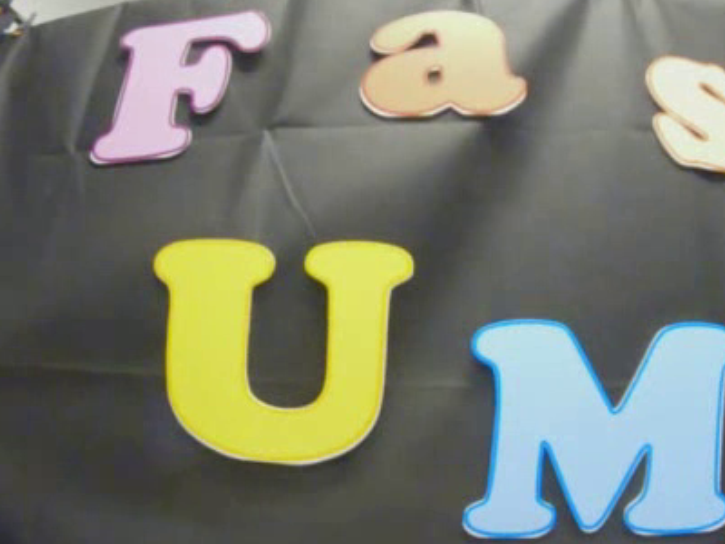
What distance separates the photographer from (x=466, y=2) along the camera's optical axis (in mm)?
727

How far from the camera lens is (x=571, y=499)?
0.561m

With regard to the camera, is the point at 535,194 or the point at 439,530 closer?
the point at 439,530

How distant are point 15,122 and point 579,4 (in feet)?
2.810

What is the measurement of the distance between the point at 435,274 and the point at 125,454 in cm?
43.6

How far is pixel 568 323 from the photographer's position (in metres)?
0.612

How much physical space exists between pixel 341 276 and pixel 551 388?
27.1 centimetres

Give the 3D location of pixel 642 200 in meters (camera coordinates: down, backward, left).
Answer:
(-0.106, -0.632, -0.333)

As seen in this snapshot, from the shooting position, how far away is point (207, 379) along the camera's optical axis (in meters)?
0.624

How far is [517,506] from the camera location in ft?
1.854

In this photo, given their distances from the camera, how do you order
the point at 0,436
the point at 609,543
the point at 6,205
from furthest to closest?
the point at 6,205, the point at 0,436, the point at 609,543

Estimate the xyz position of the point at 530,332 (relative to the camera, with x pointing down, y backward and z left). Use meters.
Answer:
(0.072, -0.609, -0.184)

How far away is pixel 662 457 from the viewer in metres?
0.558

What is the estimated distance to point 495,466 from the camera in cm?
57.9

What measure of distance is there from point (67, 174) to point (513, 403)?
2.203ft

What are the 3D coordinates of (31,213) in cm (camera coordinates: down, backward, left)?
(-10.8, -71.2, 45.7)

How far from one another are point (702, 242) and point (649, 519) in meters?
0.374

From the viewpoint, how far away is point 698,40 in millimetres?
675

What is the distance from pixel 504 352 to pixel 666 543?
325 mm

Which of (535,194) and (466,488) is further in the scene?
(535,194)

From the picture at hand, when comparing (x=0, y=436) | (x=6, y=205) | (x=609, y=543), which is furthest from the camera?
(x=6, y=205)

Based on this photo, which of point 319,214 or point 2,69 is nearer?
point 319,214

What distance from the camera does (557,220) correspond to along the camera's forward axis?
63.9 cm
